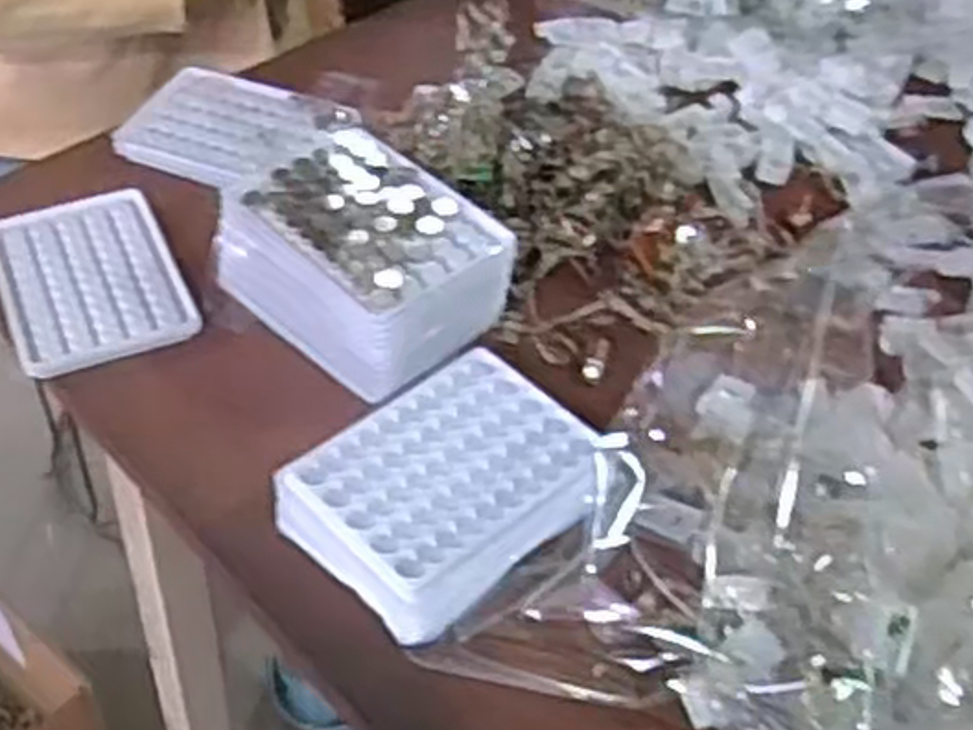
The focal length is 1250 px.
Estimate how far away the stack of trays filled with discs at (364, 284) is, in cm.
65.5
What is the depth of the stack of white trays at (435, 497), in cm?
56.4
